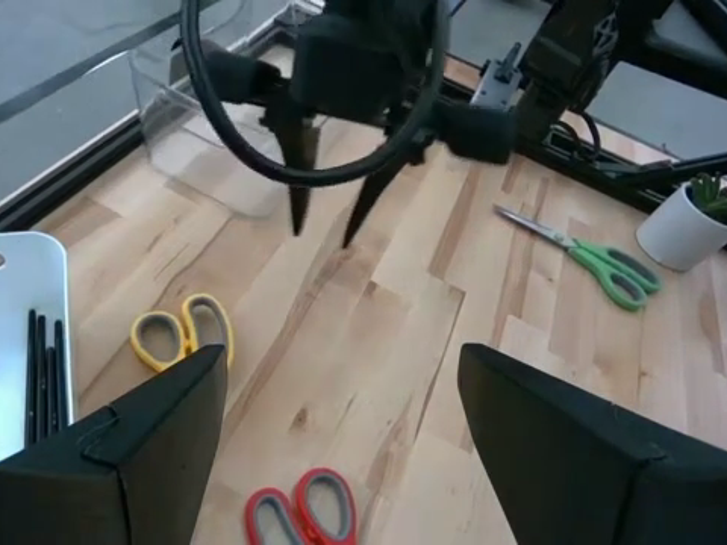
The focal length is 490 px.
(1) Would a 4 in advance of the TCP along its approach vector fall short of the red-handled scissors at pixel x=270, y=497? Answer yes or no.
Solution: Yes.
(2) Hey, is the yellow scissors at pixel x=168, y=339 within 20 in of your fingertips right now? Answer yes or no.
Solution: Yes.
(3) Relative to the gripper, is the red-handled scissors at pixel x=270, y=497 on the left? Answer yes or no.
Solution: Yes.
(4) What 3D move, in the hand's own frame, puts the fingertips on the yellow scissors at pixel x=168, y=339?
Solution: 4.5 in left, 4.7 in down, 9.5 in forward.
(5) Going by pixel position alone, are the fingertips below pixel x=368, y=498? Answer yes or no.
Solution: No.
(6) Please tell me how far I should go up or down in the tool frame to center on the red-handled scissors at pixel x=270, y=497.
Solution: 7.5 in down.
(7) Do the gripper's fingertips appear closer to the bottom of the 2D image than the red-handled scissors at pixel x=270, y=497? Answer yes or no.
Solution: No.
